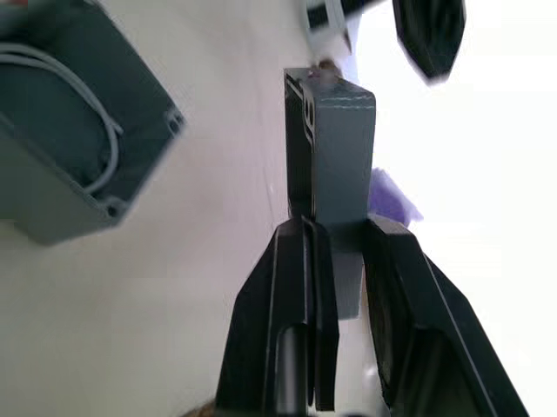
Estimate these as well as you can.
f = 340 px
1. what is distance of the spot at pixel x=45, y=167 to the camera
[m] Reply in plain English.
Measured from the camera, the spot at pixel x=45, y=167 is 0.100 m away.
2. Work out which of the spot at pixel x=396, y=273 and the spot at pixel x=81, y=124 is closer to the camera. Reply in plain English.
The spot at pixel x=396, y=273 and the spot at pixel x=81, y=124 differ in depth, and the closer of them is the spot at pixel x=396, y=273.
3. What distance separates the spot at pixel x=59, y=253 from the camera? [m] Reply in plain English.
The depth at the spot at pixel x=59, y=253 is 0.135 m.
